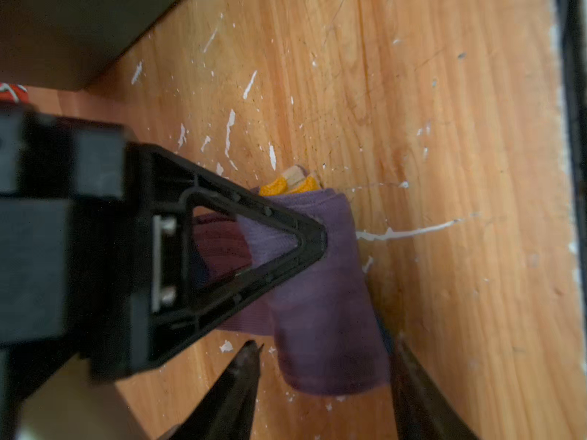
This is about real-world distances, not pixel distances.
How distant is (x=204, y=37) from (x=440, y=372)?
0.25m

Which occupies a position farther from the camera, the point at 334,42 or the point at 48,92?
the point at 48,92

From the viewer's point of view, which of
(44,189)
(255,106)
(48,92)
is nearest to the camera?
(44,189)

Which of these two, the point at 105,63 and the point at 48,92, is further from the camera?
the point at 48,92

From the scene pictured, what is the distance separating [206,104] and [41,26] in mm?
135

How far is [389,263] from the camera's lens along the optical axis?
4.86 inches

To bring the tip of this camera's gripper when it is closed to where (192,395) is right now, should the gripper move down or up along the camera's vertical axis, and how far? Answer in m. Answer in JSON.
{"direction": "down", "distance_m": 0.131}

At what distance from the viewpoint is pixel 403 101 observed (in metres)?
0.11

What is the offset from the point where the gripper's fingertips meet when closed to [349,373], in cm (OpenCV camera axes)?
(1.6, 1.7, 1.6)

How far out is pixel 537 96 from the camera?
0.08m

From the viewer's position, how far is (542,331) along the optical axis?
88 mm

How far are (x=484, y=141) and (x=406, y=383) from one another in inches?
3.49

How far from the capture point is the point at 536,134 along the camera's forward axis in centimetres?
8.0

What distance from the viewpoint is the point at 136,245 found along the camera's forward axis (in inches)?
3.13

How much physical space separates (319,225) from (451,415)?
7.7 centimetres

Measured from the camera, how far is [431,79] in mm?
98

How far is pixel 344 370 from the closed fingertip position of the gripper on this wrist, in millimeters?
27

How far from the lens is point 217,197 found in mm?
93

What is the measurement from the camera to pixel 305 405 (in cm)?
18.0

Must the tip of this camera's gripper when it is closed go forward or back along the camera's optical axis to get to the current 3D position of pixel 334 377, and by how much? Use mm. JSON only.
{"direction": "forward", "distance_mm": 18}

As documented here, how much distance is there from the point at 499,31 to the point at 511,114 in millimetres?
29

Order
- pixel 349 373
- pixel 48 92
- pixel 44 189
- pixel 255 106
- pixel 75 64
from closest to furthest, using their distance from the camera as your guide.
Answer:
pixel 44 189, pixel 349 373, pixel 255 106, pixel 75 64, pixel 48 92

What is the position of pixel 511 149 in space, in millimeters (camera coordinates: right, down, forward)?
(84, -25, 85)

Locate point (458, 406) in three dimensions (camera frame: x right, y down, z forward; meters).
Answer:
(0.080, 0.084, 0.113)

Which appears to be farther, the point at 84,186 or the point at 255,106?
the point at 255,106

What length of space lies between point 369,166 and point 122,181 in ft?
0.33

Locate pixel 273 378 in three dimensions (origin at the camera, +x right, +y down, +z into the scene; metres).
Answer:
(-0.014, 0.114, 0.197)
